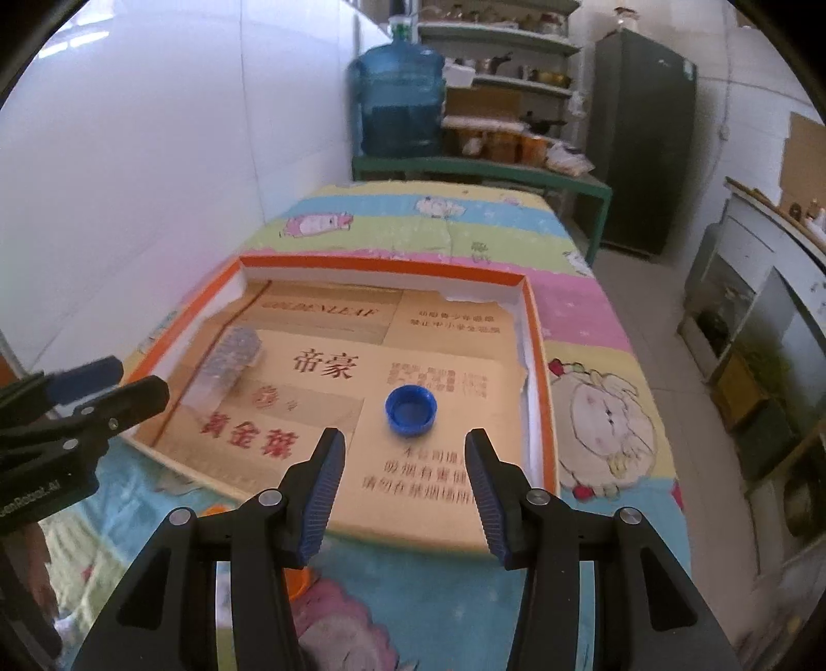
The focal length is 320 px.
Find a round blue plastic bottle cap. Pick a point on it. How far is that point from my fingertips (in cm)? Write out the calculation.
Where the fingertips would meet: at (410, 440), depth ≈ 12.9 cm
Round blue plastic bottle cap: at (411, 410), depth ≈ 19.3 cm
Forward = object depth - fingertip depth = 19.3 - 12.9 = 6.4 cm
Right of the fingertips ≈ 0.1 cm
Down from the fingertips ≈ -0.2 cm
Straight-line distance = sqrt(forward^2 + right^2 + down^2) = sqrt(6.4^2 + 0.1^2 + (-0.2)^2) = 6.4 cm
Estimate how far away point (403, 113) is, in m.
0.763
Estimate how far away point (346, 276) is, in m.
0.301
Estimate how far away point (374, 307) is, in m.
0.282
